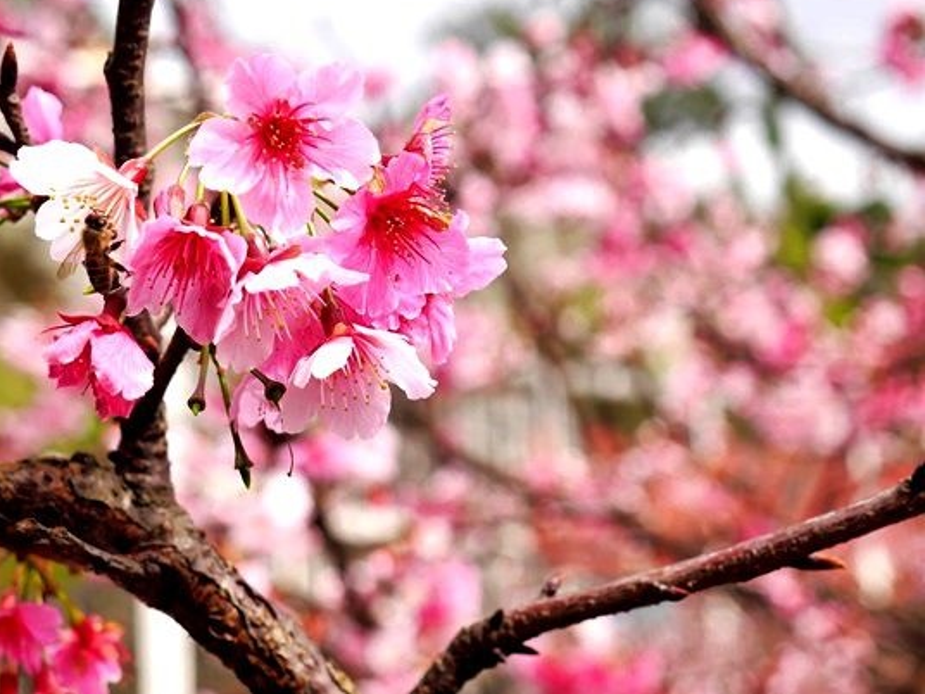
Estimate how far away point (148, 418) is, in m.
0.352
